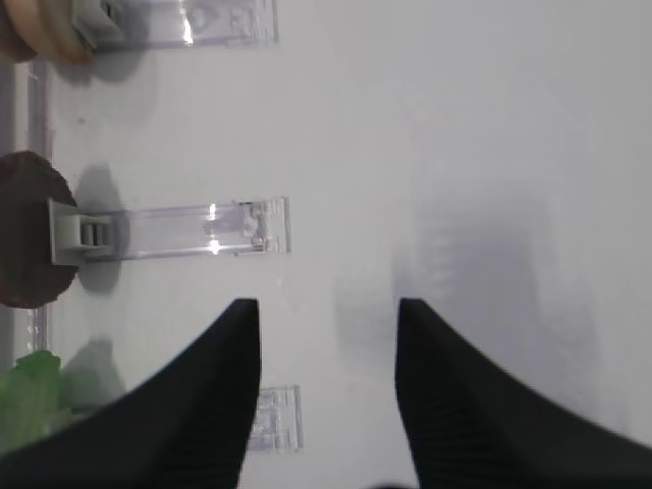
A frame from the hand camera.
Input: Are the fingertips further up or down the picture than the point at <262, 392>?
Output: up
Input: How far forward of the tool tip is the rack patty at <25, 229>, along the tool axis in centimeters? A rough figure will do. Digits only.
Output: 15
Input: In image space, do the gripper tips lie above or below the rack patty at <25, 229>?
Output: below
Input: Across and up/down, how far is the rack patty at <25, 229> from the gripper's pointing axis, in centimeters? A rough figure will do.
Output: left: 17 / down: 3
